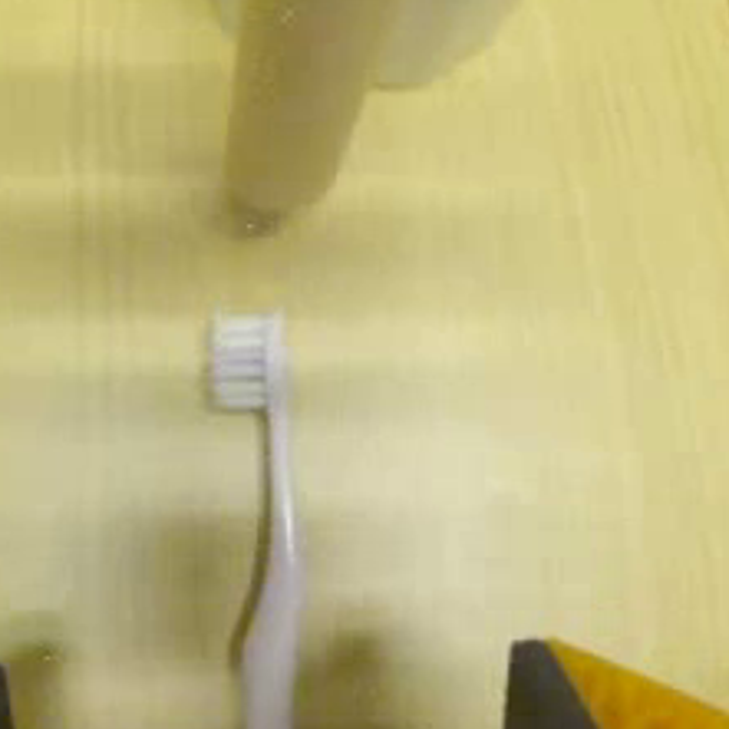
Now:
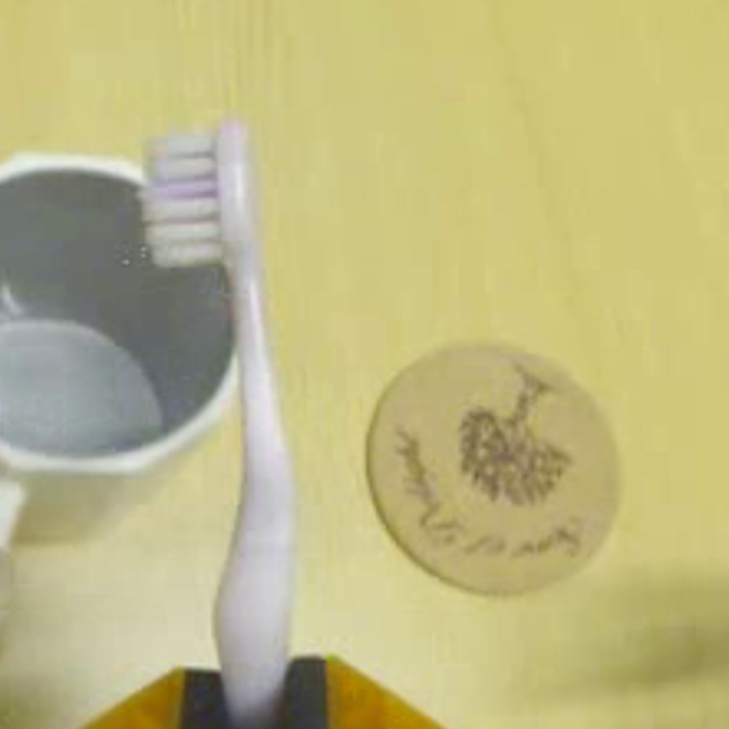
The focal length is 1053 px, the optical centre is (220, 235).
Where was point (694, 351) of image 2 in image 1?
out of view
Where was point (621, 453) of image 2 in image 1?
out of view
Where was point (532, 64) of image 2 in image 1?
out of view
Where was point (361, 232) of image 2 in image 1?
out of view
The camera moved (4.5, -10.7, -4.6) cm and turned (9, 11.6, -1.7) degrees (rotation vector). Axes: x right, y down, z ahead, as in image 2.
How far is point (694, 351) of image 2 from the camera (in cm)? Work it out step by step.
In image 1: out of view, so can't triangulate
Estimated depth ~ 40.4 cm
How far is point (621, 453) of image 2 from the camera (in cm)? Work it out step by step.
In image 1: out of view, so can't triangulate
Estimated depth ~ 37.1 cm
